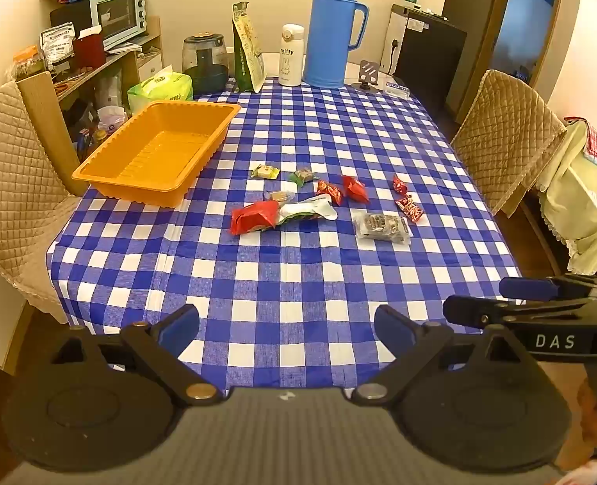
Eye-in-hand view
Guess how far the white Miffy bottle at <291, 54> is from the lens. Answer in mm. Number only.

675

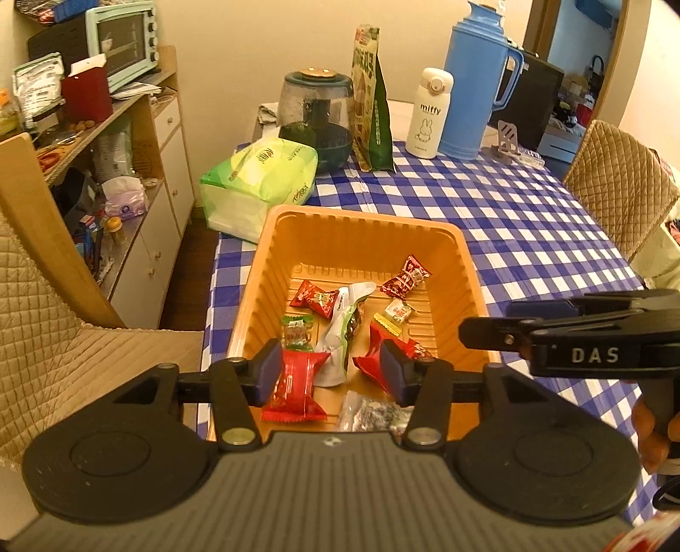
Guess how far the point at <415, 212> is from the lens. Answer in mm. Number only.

462

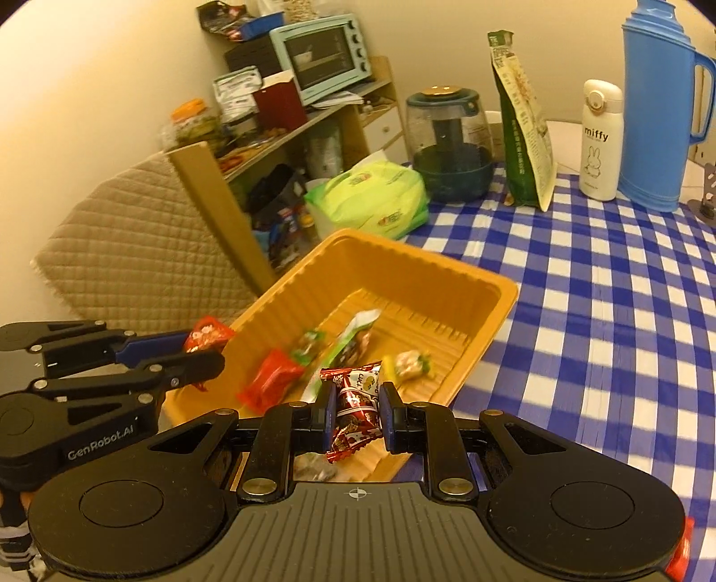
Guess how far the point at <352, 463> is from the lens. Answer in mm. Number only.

256

